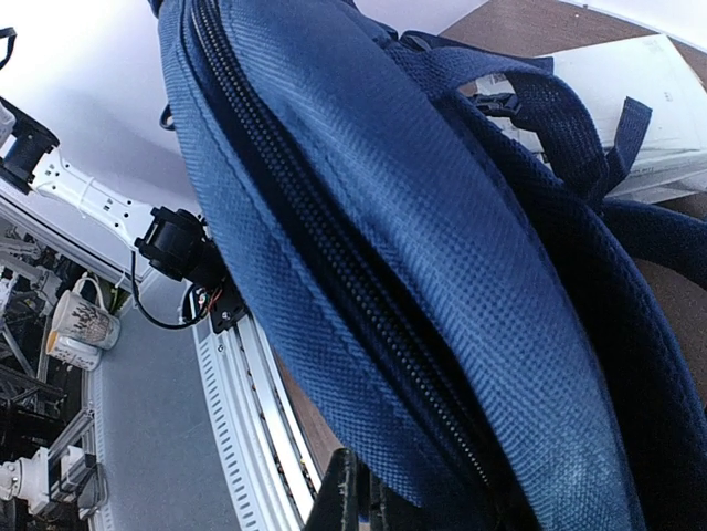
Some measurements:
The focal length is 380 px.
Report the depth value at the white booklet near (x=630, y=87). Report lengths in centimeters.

24.1 centimeters

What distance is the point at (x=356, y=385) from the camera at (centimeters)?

6.6 centimeters

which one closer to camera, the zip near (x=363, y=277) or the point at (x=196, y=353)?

the zip near (x=363, y=277)

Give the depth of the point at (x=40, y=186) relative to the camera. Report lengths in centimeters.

36.3 centimeters

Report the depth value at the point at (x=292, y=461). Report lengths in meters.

0.355 meters

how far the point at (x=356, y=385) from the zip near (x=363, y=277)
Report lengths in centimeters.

2.0 centimeters

